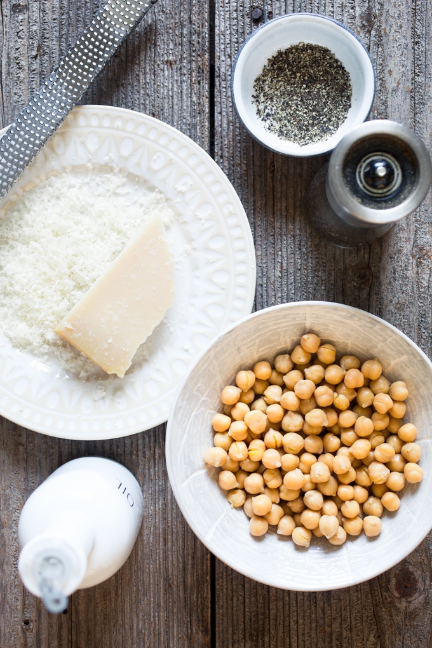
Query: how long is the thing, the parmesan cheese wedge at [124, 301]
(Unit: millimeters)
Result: 90
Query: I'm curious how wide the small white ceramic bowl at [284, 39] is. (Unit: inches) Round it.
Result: 3
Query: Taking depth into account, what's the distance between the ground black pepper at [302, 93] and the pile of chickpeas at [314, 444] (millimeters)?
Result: 210
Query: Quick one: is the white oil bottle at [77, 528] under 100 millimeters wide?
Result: Yes.
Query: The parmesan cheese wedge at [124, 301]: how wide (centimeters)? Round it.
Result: 4
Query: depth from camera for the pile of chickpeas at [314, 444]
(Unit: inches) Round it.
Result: 15
